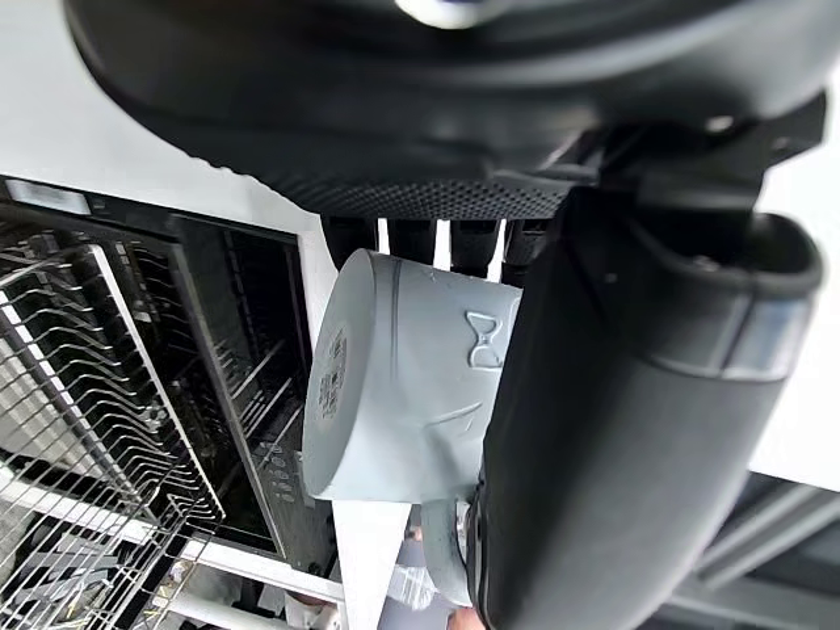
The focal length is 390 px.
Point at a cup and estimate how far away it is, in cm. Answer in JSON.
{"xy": [406, 382], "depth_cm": 9.2}
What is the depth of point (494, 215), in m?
0.09
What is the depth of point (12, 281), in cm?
28.7
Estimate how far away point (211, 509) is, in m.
0.56
